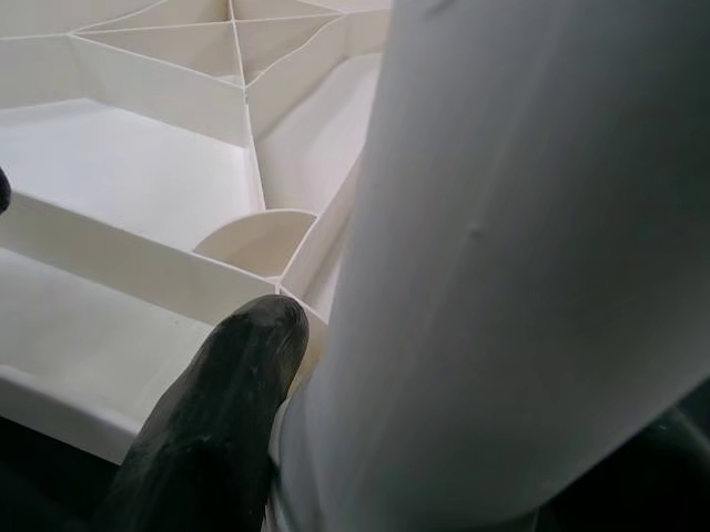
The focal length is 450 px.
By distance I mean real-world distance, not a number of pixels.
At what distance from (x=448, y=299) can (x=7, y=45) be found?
26.0 centimetres

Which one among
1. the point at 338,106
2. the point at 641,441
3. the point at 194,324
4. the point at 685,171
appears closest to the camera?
the point at 685,171

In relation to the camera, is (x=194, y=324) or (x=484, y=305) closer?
(x=484, y=305)

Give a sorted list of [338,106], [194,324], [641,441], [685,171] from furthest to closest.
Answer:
[338,106] > [194,324] > [641,441] > [685,171]

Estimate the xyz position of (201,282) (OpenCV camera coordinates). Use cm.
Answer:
(-4.7, 0.6, 13.6)

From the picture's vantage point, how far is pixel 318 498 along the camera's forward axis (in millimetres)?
60

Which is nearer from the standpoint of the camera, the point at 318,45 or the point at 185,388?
the point at 185,388

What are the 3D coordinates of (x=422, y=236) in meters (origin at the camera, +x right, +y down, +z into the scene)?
(0.007, -0.003, 0.050)

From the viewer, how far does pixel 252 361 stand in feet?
0.22

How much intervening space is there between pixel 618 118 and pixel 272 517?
65 mm

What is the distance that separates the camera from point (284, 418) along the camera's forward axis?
2.63 inches

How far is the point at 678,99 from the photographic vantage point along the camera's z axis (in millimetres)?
37

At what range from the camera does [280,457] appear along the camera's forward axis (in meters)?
0.06

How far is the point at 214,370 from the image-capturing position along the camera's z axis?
0.06 metres

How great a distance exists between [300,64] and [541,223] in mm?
257

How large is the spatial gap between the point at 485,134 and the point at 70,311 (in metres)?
0.15

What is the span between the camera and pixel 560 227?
0.04 m

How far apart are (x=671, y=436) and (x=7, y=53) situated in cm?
28.3

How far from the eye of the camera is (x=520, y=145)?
1.69 inches

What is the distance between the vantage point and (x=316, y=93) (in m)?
0.27

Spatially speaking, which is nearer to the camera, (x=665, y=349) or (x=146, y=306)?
(x=665, y=349)

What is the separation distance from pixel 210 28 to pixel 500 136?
28.2 cm

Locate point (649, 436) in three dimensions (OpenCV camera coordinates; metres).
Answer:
(0.040, 0.024, 0.060)
